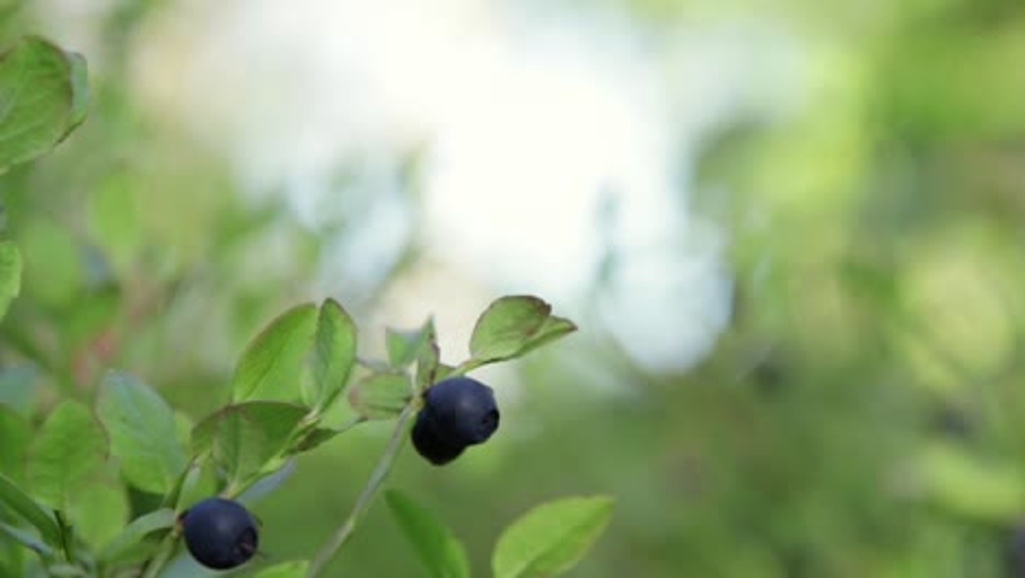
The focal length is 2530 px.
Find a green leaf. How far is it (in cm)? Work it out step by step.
Position in the image: (141, 432)
Opposite edges: (112, 371), (167, 491)
Size in the image = √((167 - 112)² + (491 - 371)²) = 132 px
True size ≈ 1.3 cm
Depth = focal length × true size / size in the image = 2530 × 1.3 / 132 = 24.9 cm
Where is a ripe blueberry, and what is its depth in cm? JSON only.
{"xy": [454, 419], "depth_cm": 24.0}
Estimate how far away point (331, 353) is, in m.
0.240
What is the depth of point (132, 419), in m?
0.247
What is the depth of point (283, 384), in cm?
24.6
